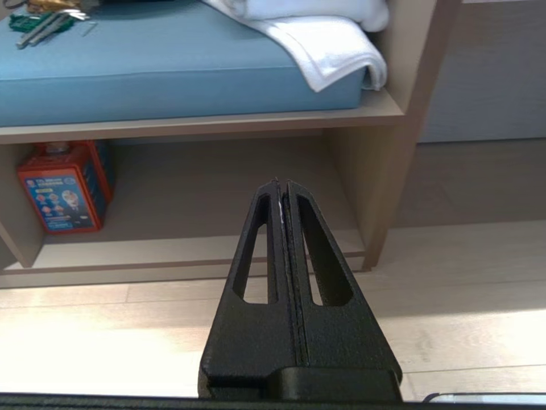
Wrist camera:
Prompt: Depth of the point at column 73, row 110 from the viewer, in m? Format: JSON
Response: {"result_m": 0.596}

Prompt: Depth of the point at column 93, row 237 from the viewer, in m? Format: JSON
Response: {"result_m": 0.887}

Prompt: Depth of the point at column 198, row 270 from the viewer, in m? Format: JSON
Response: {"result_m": 0.869}

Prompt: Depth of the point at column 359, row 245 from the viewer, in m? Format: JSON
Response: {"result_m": 0.888}

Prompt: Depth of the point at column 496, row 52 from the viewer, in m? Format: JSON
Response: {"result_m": 1.130}

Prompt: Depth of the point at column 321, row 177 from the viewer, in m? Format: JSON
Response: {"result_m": 1.063}

